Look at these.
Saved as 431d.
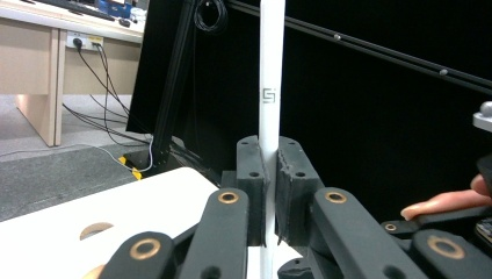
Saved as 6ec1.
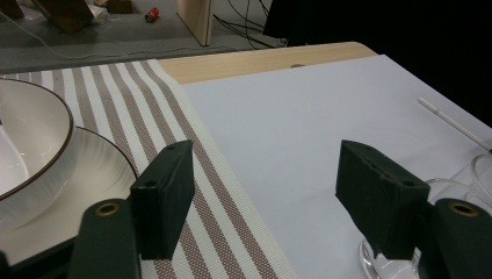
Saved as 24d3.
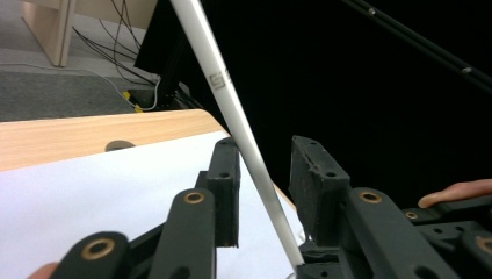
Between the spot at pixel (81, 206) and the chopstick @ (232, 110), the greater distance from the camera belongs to the spot at pixel (81, 206).
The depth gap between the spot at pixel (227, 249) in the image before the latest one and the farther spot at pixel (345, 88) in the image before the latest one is 20.9 centimeters.
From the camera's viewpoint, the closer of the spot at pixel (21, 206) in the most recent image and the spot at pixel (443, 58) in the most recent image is the spot at pixel (21, 206) in the most recent image.
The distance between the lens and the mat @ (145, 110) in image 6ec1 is 28.8 centimeters.
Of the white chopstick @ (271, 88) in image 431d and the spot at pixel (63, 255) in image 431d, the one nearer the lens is the white chopstick @ (271, 88) in image 431d.
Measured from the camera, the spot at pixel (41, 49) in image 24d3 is 149.7 centimeters away.
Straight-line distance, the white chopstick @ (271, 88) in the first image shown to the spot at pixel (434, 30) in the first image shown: 100.8 centimeters.
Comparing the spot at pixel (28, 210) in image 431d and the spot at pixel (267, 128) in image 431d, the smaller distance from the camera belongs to the spot at pixel (267, 128) in image 431d.
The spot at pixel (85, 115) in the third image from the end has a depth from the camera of 187.7 centimeters.
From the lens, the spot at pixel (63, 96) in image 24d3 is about 130.5 centimeters away.
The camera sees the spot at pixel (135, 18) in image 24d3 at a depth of 147.9 centimeters.
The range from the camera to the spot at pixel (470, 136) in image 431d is 81.6 centimeters.
